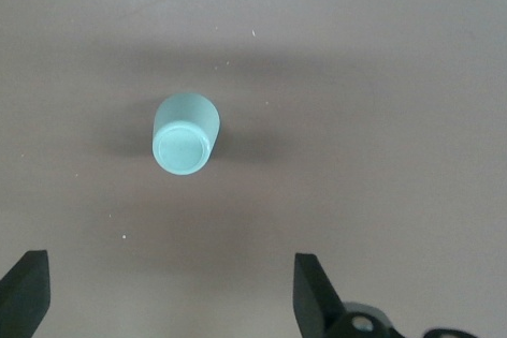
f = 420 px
How far forward until the jaws are level with the cup @ (185, 134)? No need to be exact.
Answer: 9 inches.
